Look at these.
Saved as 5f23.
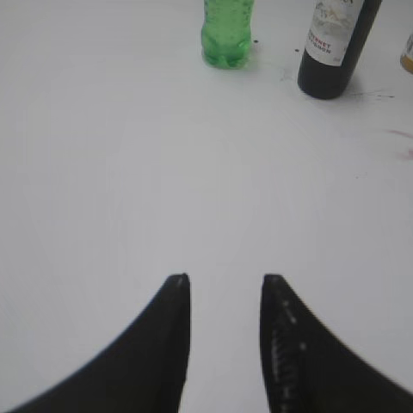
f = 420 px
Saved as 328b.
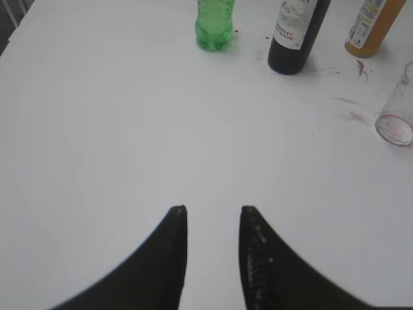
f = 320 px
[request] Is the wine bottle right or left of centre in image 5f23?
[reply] right
